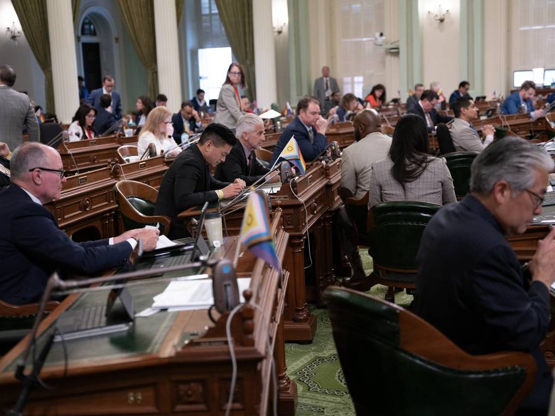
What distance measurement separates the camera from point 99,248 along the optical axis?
2615mm

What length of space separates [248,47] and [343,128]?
23.9ft

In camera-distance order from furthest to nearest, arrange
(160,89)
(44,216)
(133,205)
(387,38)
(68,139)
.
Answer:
(387,38) → (160,89) → (68,139) → (133,205) → (44,216)

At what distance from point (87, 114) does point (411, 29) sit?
926 cm

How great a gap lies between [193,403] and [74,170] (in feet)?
20.2

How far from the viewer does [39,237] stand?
2554 mm

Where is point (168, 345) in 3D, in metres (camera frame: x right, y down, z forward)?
(-0.26, 0.33, 1.63)

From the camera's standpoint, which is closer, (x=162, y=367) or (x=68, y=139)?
(x=162, y=367)

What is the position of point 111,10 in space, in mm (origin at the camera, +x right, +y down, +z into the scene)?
(-4138, -4922, 16966)

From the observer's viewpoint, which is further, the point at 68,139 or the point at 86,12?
the point at 86,12

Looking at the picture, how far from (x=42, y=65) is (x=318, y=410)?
478 inches

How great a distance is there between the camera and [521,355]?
68.2 inches

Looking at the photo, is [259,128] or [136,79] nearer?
[259,128]

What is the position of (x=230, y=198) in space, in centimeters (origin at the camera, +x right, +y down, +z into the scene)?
(-27, -6, 400)

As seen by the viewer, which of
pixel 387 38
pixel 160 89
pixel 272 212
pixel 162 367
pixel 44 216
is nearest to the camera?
pixel 162 367

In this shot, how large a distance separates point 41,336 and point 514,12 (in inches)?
604

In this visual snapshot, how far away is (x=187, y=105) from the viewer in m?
9.62

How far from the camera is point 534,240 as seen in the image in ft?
9.96

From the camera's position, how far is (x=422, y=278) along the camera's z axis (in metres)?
1.93

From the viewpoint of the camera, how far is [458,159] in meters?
5.39

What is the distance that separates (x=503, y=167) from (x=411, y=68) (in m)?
14.0

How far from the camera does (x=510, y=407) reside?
5.67 ft

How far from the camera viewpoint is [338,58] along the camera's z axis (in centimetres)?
1659
